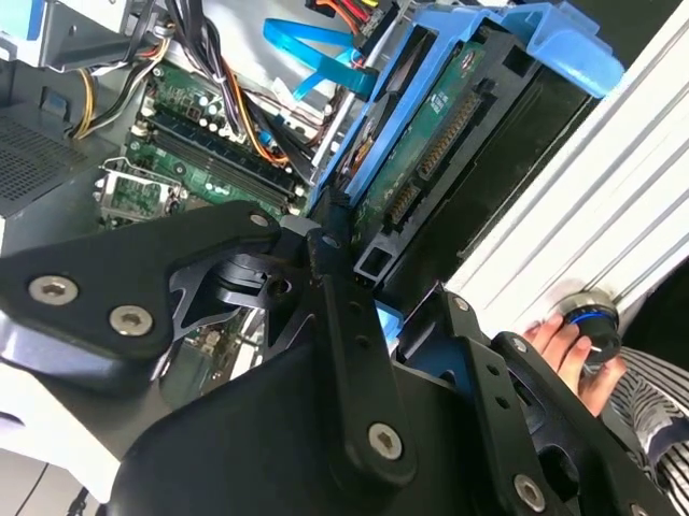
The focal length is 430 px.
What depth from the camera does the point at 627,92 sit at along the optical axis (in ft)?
1.179

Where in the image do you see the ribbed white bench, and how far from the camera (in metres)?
[603,215], 0.417 metres

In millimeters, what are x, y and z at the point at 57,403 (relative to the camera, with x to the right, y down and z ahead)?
(-42, 22, 63)

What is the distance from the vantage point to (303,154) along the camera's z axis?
324mm

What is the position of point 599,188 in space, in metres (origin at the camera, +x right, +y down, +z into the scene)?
(0.245, -0.063, 0.404)

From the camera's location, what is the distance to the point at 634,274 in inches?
17.66

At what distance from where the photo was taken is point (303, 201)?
39.0 centimetres

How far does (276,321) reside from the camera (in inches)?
4.33

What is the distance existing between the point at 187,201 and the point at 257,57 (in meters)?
0.148

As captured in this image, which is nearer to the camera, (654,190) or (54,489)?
(654,190)

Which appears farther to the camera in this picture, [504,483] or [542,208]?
[542,208]

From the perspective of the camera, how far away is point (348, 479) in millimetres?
61

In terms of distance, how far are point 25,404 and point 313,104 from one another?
0.332 m

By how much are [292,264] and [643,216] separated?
0.431m

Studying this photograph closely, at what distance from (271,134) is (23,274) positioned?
272mm

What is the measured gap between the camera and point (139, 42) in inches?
11.12

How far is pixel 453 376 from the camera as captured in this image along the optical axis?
0.102 m

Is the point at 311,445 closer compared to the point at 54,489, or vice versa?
the point at 311,445
